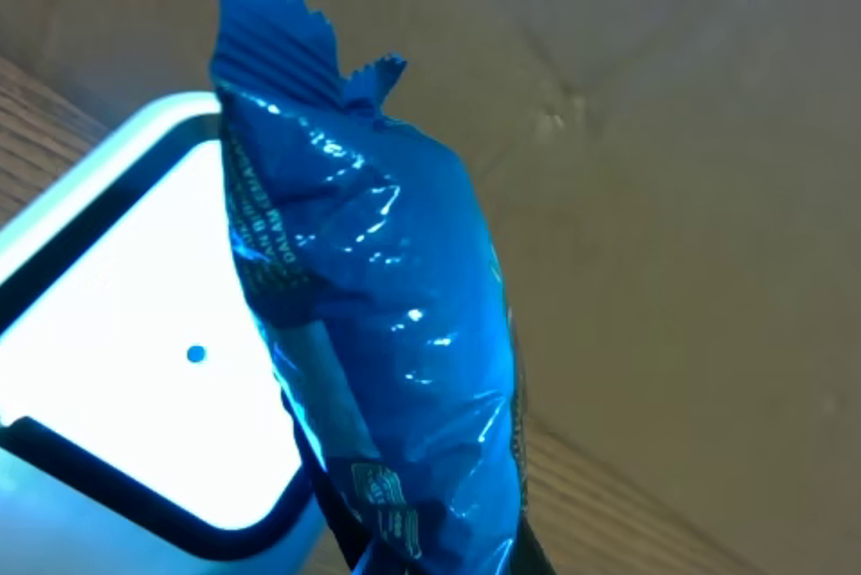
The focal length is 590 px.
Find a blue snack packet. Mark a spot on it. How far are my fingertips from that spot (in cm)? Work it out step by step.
Where the fingertips would meet: pixel (452, 536), depth ≈ 9.5 cm
Blue snack packet: pixel (361, 240), depth ≈ 6.6 cm
Ahead = object depth − fingertip depth = 6.6 − 9.5 = -2.9 cm
Right of the fingertips ≈ -1.0 cm
Down from the fingertips ≈ -4.4 cm
Straight-line distance = √(ahead² + right² + down²) = √((-2.9)² + (-1.0)² + (-4.4)²) = 5.4 cm
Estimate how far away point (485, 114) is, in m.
0.21
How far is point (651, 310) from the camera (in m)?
0.26
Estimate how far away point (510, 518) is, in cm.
7.4
